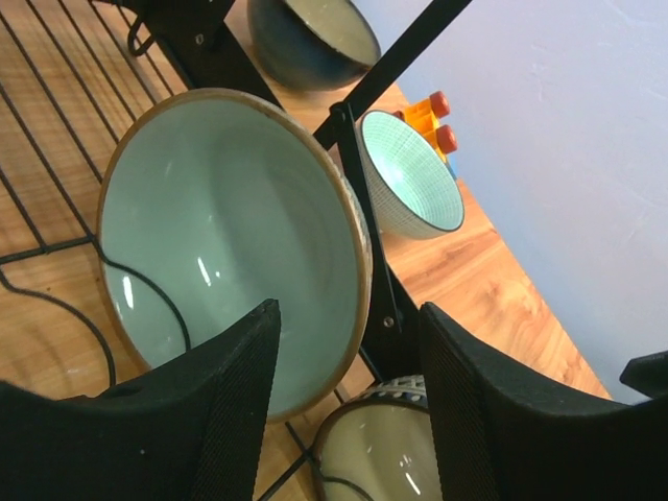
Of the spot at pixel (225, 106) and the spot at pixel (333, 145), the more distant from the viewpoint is the spot at pixel (333, 145).
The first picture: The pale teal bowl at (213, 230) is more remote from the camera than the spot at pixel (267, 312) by 6.3cm.
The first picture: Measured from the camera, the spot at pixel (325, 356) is 15.7cm away.
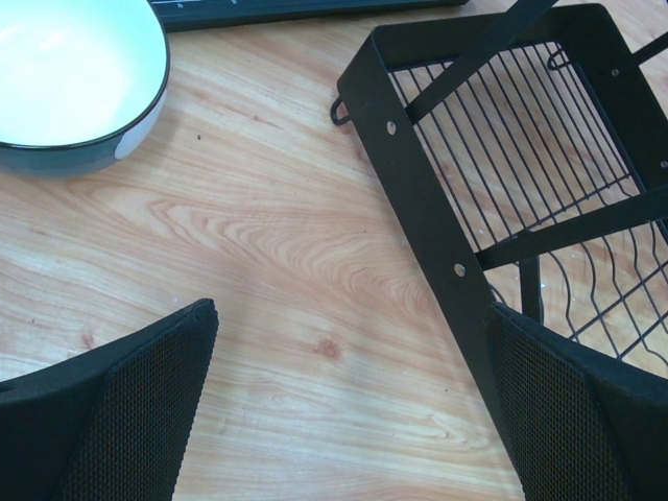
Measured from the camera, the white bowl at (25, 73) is 22.9cm away.
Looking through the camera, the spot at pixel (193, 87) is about 29.0cm away.
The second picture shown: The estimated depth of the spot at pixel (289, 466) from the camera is 25.0cm.
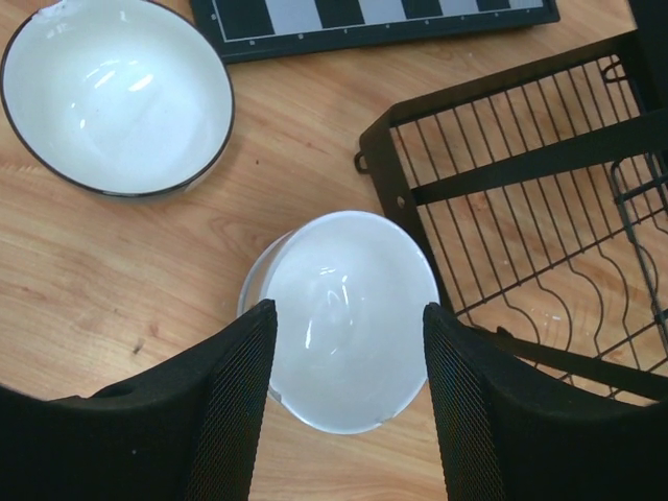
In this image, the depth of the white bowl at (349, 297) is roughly 30.0cm.
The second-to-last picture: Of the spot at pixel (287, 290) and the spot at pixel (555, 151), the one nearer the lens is the spot at pixel (287, 290).
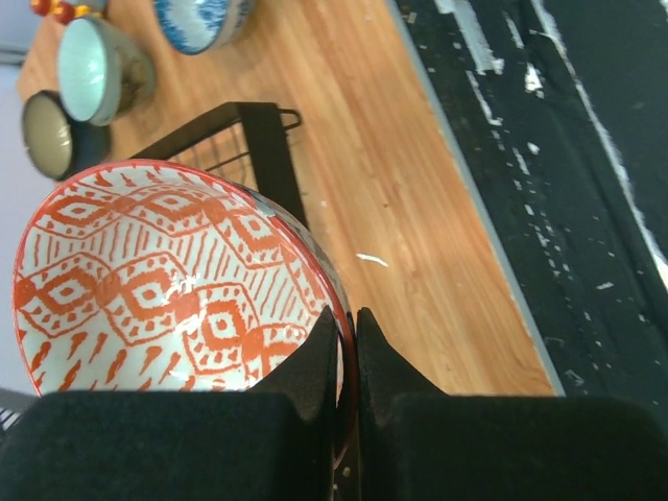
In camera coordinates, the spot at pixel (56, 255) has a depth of 15.3cm.
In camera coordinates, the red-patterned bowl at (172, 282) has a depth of 17.7cm.
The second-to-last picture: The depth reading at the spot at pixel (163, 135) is 29.6cm.
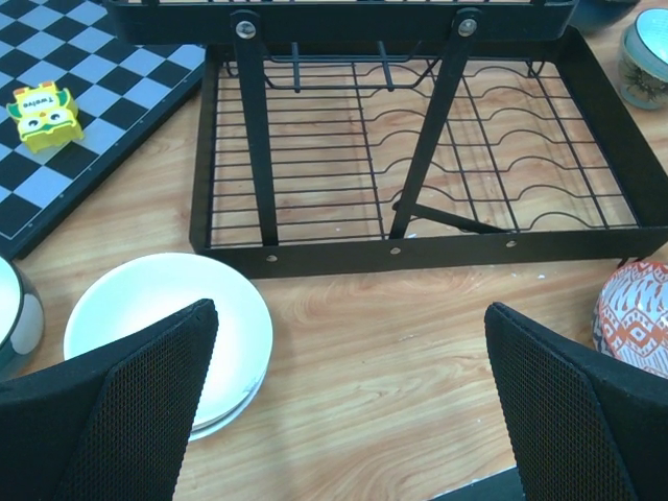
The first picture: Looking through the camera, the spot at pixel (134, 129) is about 16.9cm away.
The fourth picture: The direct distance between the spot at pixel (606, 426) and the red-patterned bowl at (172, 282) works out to 16.7cm.
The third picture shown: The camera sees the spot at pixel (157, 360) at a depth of 29.2cm.
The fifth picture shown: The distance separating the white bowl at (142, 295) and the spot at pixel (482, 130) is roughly 38.9cm.
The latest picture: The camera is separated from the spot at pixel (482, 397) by 35.2cm.
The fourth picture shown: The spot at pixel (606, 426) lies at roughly 3.1cm from the camera.
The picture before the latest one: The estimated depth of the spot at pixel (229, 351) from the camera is 18.1cm.
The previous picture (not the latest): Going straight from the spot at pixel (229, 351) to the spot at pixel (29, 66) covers 83.7cm.
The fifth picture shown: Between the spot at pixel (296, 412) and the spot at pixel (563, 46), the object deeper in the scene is the spot at pixel (563, 46).
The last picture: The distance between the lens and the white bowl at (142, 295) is 30.3cm.
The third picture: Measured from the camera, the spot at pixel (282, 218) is 32.7cm away.
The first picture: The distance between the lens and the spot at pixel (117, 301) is 18.8cm.
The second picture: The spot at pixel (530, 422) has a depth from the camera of 10.8cm.
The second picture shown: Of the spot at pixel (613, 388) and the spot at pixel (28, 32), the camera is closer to the spot at pixel (613, 388).
